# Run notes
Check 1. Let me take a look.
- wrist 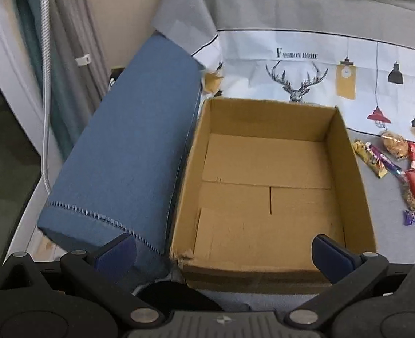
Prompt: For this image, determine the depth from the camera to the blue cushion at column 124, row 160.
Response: 16 in

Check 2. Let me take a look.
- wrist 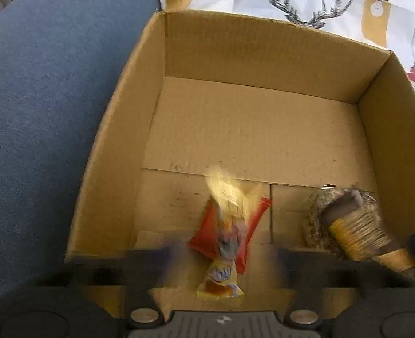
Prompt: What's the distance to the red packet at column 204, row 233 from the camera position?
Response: 9 in

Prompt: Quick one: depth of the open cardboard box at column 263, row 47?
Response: 11 in

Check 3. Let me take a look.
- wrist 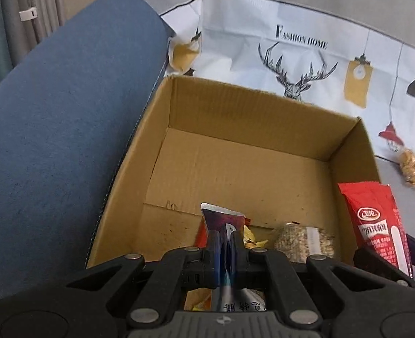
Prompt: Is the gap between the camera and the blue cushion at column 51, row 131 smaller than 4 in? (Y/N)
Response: N

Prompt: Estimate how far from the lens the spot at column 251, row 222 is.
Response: 13 in

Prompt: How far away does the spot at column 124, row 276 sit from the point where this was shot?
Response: 3 in

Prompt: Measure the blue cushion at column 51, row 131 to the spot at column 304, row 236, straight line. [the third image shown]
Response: 11 in

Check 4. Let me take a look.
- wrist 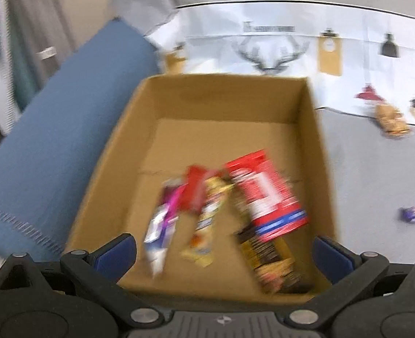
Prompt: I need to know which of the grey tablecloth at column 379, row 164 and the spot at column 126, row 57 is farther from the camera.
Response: the spot at column 126, row 57

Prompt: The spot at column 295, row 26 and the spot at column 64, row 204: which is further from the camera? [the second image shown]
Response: the spot at column 295, row 26

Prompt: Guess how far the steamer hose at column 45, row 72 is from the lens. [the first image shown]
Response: 25 in

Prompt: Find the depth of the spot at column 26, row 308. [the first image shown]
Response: 2 in

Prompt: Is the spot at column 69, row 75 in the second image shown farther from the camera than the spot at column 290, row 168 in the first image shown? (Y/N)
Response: N

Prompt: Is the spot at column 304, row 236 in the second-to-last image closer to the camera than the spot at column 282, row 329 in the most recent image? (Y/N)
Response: N

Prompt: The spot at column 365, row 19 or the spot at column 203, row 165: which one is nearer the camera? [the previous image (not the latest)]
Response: the spot at column 203, row 165

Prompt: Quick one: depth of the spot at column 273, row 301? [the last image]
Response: 8 in

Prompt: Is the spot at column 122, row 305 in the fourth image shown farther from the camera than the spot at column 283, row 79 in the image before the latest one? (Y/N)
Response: N

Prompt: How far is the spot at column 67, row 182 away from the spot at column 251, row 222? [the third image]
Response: 9 in

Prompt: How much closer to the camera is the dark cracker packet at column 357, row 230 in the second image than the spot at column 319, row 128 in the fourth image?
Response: 6 in

